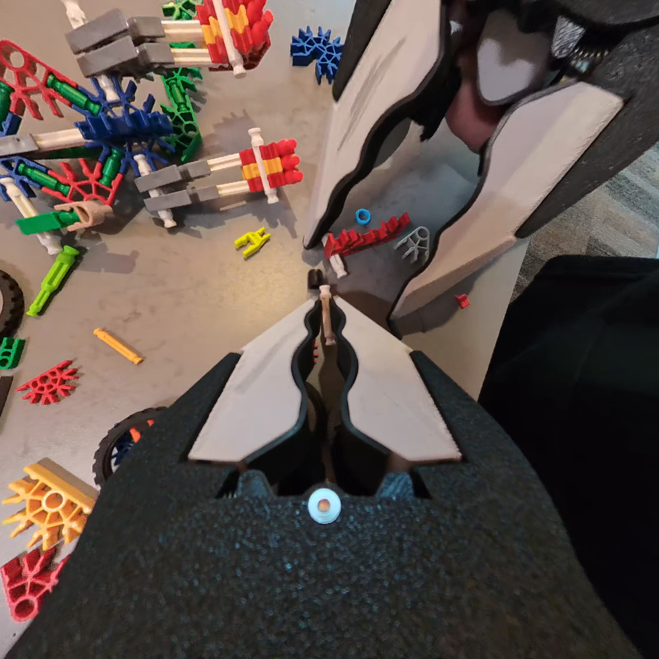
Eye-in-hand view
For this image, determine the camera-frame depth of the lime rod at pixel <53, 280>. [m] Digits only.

0.134

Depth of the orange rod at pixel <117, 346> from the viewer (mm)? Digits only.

135

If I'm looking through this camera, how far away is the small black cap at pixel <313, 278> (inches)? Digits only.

6.2

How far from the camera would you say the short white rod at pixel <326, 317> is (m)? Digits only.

0.129

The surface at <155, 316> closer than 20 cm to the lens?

yes

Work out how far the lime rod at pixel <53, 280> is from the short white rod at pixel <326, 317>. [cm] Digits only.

13.3

